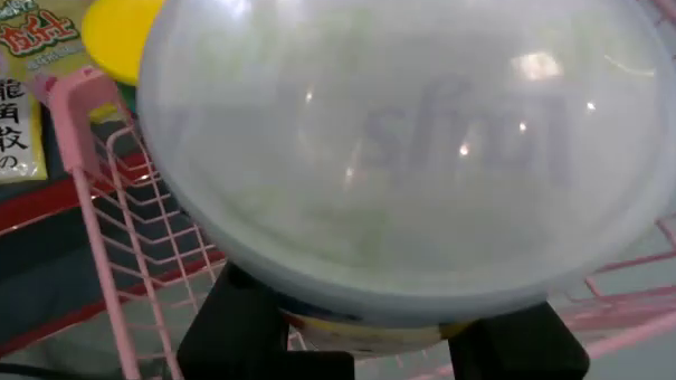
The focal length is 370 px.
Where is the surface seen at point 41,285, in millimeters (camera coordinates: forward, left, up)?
(784, 646, -208)

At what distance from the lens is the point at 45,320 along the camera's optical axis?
0.772 metres

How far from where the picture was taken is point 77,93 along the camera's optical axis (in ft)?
0.891

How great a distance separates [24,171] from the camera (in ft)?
1.477

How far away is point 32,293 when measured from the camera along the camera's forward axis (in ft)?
2.554

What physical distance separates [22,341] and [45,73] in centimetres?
67.0

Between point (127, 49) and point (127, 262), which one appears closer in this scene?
point (127, 49)

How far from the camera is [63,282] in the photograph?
78.9cm

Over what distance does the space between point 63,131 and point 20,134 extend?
0.295 metres

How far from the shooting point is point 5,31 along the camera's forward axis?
37.5 cm

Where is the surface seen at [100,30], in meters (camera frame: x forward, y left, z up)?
(0.178, 0.117, 0.078)

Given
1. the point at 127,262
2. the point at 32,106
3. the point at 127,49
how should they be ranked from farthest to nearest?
the point at 127,262 → the point at 32,106 → the point at 127,49

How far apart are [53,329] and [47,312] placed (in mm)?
44

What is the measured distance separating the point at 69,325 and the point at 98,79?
79.6cm

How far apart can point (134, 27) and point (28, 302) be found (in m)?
0.881

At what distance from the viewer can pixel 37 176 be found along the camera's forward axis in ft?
1.489

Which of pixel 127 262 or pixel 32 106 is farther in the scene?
pixel 127 262

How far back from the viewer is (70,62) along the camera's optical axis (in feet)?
1.354

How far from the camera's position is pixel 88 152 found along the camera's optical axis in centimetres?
26.0

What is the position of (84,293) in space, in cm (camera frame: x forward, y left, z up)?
(78.7, 55.5, -22.6)

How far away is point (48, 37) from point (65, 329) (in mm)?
725

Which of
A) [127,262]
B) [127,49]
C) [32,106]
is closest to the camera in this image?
[127,49]

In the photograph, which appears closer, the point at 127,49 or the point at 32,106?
the point at 127,49
